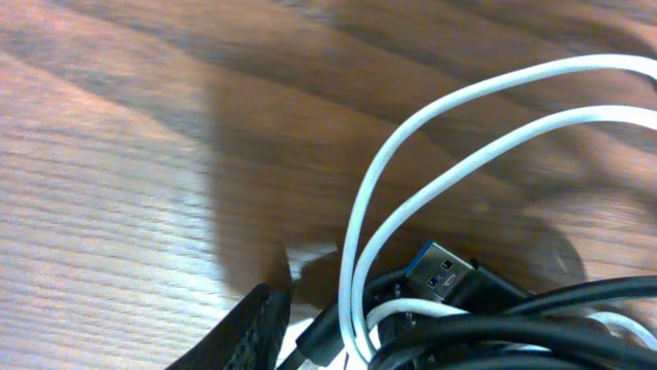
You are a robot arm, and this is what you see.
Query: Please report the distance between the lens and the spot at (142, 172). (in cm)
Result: Approx. 8.5 cm
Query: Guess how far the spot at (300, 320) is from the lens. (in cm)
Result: Approx. 9.8 cm
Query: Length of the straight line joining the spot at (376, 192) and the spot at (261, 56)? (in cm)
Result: Approx. 4.3 cm
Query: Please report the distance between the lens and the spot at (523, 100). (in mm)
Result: Approx. 80 mm
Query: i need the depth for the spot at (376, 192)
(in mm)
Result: Approx. 87 mm
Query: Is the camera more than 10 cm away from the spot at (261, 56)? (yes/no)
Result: No
